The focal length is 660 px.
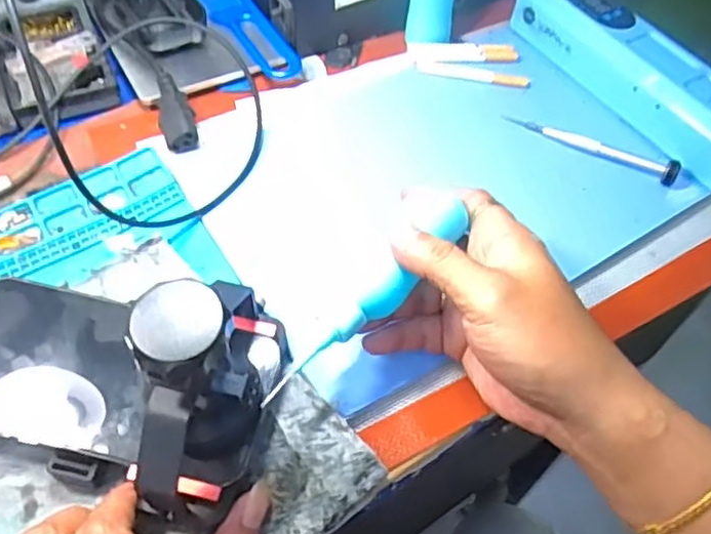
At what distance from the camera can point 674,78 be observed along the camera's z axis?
0.446 m

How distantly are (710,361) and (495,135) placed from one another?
44.03 inches

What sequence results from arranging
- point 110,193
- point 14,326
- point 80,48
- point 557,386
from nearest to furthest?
point 557,386
point 14,326
point 110,193
point 80,48

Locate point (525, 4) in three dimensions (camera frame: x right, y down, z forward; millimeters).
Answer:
(133, -206, 513)

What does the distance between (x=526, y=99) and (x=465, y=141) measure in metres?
0.067

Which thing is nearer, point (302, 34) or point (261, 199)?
point (261, 199)

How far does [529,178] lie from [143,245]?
253 mm

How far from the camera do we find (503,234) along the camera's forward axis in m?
0.332

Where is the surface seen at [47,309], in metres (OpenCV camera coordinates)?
(-0.159, 0.021, 0.343)

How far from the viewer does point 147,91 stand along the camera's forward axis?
1.531 feet

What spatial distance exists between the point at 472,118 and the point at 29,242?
0.305m

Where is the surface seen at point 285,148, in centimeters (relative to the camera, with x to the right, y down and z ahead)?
(-4.7, -8.1, 44.8)

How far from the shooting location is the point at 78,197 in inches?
16.40

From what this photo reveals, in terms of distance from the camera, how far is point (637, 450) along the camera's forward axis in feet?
0.960

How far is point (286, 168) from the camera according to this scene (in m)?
0.440

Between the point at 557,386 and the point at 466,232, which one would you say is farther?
the point at 466,232

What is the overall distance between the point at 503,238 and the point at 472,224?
22 millimetres

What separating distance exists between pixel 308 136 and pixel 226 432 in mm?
222

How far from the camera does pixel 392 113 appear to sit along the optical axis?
1.535 ft

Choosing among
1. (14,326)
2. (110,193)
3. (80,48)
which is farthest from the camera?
(80,48)

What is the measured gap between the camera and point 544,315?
0.953ft

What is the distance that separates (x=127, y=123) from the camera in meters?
0.464

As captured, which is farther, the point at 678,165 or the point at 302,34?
the point at 302,34
